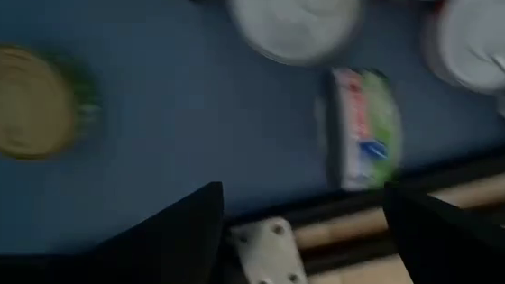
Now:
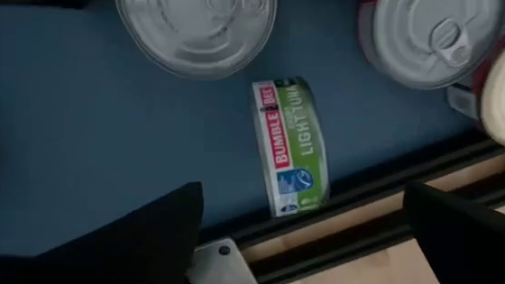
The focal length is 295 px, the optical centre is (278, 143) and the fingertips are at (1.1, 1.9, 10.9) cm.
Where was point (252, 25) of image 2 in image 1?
[338, 19]
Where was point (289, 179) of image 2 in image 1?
[365, 149]
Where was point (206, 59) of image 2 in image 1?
[295, 43]
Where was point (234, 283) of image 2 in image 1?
[281, 265]
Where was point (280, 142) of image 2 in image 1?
[360, 113]
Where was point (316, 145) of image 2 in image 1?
[391, 121]
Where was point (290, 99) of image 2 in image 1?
[370, 81]
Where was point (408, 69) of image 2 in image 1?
[466, 73]
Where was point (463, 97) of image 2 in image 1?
out of view
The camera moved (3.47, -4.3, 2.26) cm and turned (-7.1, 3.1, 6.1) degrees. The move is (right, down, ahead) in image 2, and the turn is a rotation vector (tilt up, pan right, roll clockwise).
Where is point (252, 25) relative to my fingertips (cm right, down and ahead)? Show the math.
Match in image 1: (338, 19)
Lens distortion: small
With the camera's turn undone = (338, 19) rotated by (7.1, -3.1, -6.1) degrees = (309, -31)
Parallax in x = 309 - 252 = 57 px
Pixels from centre = 309 - 278 = 31 px
Depth = (focal length * move right - pixels from centre * move ahead) / parallax = (295 * 3.47 - 31 * 2.26) / 57 = (1023.65 - 70.06) / 57 = 953.59 / 57 = 16.7 cm
Right of the camera = (x - centre x) * depth / focal length = (252 - 278) * 16.7 / 295 = -1.5 cm
Down from the camera = (y - centre y) * depth / focal length = (25 - 143) * 16.7 / 295 = -6.7 cm
Offset = (right, down, depth) - fingertips = (-1.5, -6.7, 16.7) - (1.1, 1.9, 10.9) = (-2.6, -8.6, 5.8) cm
Is that point where the fingertips would close? no
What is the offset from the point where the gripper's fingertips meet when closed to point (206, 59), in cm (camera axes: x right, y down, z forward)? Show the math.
Match in image 1: (295, 43)
Lens distortion: small
With the camera's turn undone = (295, 43) rotated by (7.1, -3.1, -6.1) degrees = (266, 0)
Parallax in x = 266 - 206 = 60 px
Pixels from centre = 266 - 278 = -12 px
Depth = (focal length * move right - pixels from centre * move ahead) / parallax = (295 * 3.47 - (-12) * 2.26) / 60 = (1023.65 - (-27.12)) / 60 = 1050.77 / 60 = 17.5 cm
Right of the camera = (x - centre x) * depth / focal length = (206 - 278) * 17.5 / 295 = -4.3 cm
Down from the camera = (y - centre y) * depth / focal length = (59 - 143) * 17.5 / 295 = -5.0 cm
Offset = (right, down, depth) - fingertips = (-4.3, -5.0, 17.5) - (1.1, 1.9, 10.9) = (-5.4, -6.9, 6.6) cm
Is that point where the fingertips would close? no
